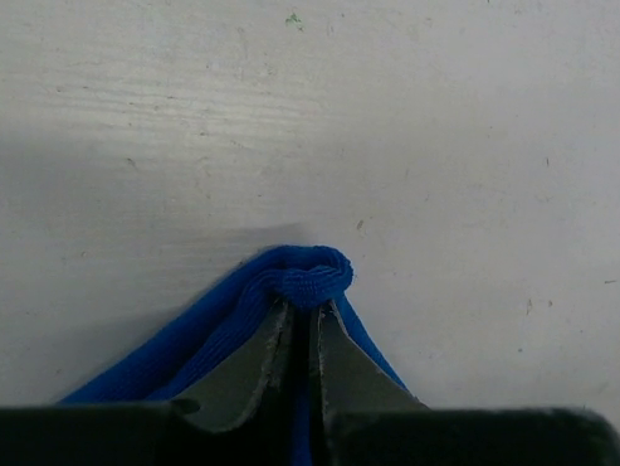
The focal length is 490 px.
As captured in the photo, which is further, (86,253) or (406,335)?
(406,335)

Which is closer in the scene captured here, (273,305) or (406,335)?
(273,305)

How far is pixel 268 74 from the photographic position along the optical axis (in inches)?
5.91

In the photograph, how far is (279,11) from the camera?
149 mm

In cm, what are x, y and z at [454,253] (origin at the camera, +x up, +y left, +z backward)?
(-0.8, -5.8, -19.4)

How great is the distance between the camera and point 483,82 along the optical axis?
0.190 metres

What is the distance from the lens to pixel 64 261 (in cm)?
13.2

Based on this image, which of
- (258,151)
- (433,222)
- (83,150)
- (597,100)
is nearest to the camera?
(83,150)

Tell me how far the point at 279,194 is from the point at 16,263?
74 millimetres

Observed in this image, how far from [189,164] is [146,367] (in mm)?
58

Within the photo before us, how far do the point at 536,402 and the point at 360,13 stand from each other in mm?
192

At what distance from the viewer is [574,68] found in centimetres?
21.4

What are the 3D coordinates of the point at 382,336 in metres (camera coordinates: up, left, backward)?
(-0.039, -0.027, -0.182)

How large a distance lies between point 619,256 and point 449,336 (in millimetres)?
120

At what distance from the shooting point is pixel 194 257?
147 millimetres

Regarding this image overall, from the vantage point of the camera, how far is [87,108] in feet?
0.425

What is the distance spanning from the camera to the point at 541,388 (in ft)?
0.756

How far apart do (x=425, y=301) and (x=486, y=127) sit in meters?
0.074

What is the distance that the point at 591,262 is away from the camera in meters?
0.237

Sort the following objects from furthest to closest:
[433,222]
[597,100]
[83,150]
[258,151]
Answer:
[597,100] → [433,222] → [258,151] → [83,150]

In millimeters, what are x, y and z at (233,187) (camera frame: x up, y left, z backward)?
(14, 23, -150)

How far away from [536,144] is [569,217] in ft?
0.139

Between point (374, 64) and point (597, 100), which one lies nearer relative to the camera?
point (374, 64)
